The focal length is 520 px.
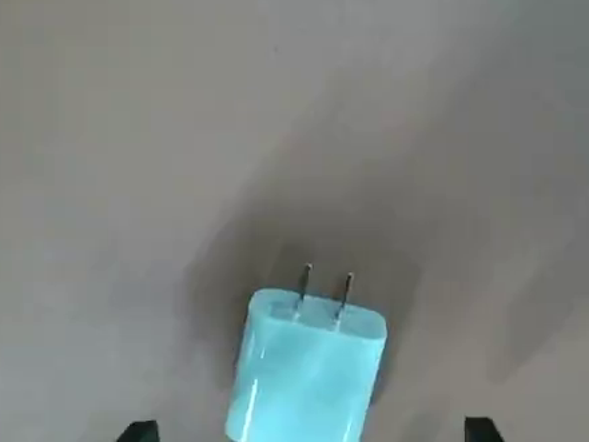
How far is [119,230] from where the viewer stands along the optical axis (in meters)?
0.175

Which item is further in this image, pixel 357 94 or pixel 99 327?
pixel 99 327

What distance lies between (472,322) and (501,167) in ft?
0.173

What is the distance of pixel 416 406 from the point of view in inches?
6.98

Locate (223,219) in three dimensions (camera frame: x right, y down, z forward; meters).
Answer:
(-0.022, 0.000, 0.171)

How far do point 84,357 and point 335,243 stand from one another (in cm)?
9.6

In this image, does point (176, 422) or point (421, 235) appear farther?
point (176, 422)

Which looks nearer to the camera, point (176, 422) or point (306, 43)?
point (306, 43)

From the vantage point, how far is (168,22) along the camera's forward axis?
161 mm

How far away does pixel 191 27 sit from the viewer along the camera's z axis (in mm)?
161

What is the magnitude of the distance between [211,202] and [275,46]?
5.2 centimetres

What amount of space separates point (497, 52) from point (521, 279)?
73mm

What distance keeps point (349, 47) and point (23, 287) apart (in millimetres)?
133

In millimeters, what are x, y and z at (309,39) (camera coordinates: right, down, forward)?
(5, -55, 158)

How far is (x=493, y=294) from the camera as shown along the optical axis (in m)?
0.167

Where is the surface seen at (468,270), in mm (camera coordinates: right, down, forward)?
(58, 16, 167)

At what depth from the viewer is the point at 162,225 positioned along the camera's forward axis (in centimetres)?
17.3

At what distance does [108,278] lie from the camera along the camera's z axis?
17.8 centimetres

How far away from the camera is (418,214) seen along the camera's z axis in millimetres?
165

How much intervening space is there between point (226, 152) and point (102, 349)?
8.1cm

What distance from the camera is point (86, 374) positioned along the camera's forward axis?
0.186 m
